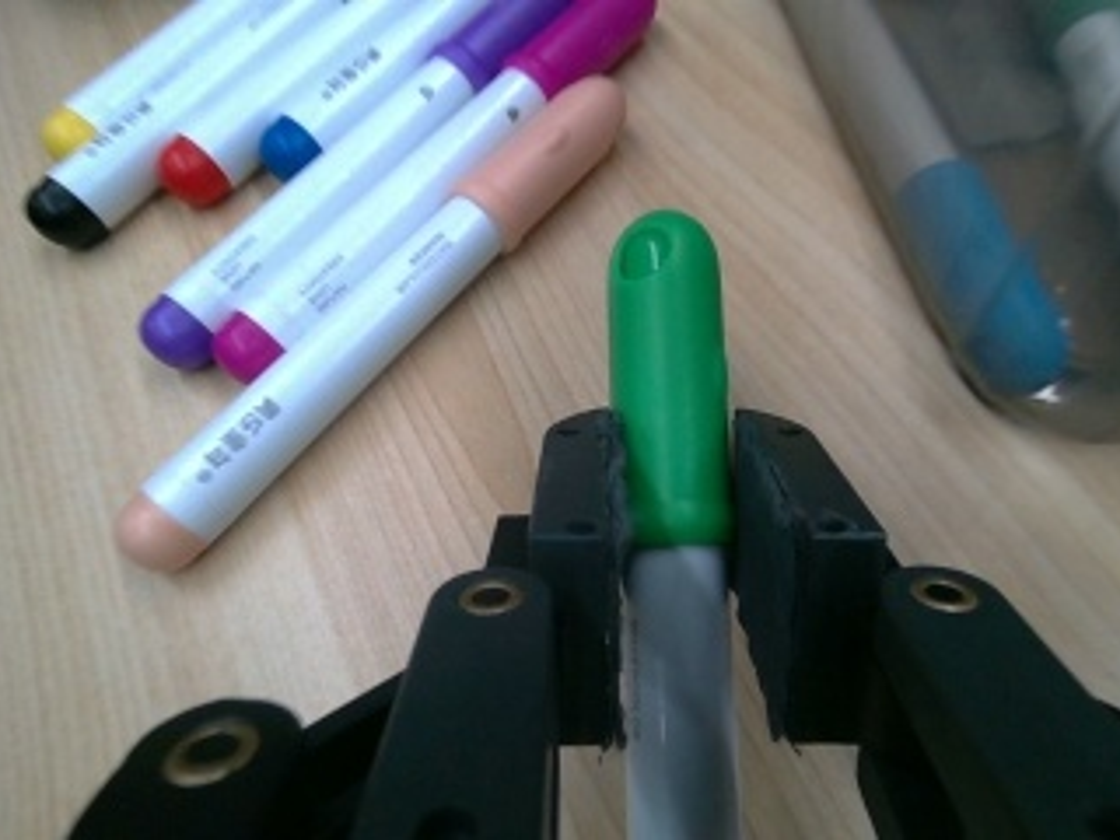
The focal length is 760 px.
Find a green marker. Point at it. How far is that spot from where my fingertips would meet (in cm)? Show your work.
Where the fingertips would meet: pixel (671, 479), depth: about 11.2 cm
Green marker: pixel (666, 358), depth: about 10.4 cm
Forward = object depth - fingertip depth = 10.4 - 11.2 = -0.8 cm
Right of the fingertips: about -0.1 cm
Down from the fingertips: about -1.7 cm
Total distance = sqrt(forward^2 + right^2 + down^2) = sqrt((-0.8)^2 + (-0.1)^2 + (-1.7)^2) = 1.9 cm
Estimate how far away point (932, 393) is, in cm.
14.8
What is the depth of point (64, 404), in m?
0.153
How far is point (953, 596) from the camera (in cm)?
7.1
